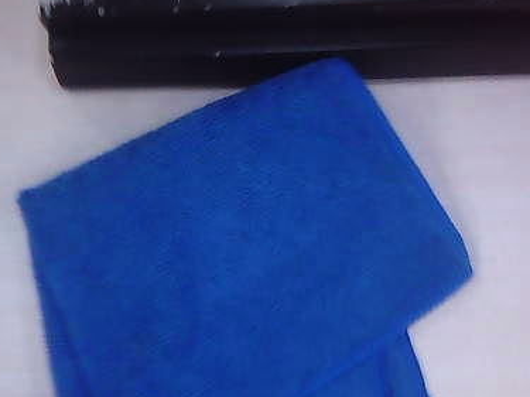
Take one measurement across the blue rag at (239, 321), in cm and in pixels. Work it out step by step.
Actual size ≈ 19.2 cm
Edge pixels: (51, 372), (470, 260)
Apparent size = √((470 − 51)² + (372 − 260)²) = 434 px
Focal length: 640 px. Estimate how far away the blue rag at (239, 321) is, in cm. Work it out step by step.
Distance from the camera = focal length × actual size ÷ apparent size = 640 × 19.2 ÷ 434 = 28.3 cm
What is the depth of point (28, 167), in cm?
30.3
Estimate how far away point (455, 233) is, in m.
0.287
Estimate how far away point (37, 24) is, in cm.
31.3
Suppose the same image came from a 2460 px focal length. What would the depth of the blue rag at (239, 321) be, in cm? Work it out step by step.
Distance from the camera = focal length × actual size ÷ apparent size = 2460 × 19.2 ÷ 434 = 108.8 cm
